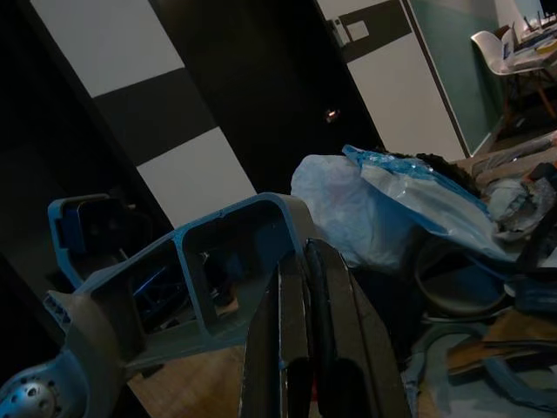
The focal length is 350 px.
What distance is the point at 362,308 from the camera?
0.077 metres

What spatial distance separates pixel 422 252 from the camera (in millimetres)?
341

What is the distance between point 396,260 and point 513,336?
11.2cm

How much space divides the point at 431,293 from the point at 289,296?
0.290 metres

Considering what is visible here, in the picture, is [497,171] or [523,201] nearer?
[523,201]

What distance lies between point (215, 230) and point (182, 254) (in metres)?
0.015

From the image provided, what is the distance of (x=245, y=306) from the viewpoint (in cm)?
13.5

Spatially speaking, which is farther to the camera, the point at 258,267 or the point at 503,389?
the point at 503,389

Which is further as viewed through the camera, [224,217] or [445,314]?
[445,314]

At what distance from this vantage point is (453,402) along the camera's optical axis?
0.764 feet

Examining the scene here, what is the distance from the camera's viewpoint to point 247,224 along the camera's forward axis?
0.434 ft

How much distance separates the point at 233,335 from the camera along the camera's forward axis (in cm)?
12.3

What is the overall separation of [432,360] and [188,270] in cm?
23.2

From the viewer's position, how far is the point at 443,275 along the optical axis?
0.339 m

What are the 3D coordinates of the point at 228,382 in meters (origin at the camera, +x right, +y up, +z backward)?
(-0.056, -0.201, -0.395)

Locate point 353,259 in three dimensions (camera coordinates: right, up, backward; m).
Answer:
(0.073, -0.053, -0.343)

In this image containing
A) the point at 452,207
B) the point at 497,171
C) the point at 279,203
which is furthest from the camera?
the point at 497,171

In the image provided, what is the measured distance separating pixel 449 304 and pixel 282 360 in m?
0.292

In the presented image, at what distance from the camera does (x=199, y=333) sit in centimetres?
13.9

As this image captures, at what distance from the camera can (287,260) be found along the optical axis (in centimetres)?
9.2

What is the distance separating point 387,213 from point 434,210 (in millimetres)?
43

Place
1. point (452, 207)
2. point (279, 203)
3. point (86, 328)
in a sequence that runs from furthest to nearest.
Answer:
1. point (452, 207)
2. point (86, 328)
3. point (279, 203)

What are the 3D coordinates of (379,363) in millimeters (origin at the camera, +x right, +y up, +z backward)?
(19, -30, -67)
